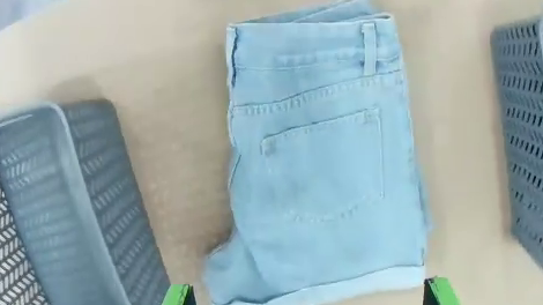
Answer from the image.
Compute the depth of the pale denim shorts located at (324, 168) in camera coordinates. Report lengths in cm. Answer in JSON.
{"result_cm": 44.4}
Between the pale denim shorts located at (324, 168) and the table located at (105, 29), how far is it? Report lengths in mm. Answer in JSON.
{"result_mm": 293}
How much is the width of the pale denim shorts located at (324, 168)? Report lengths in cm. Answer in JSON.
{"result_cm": 19.6}
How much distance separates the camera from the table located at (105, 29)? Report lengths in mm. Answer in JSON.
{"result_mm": 427}
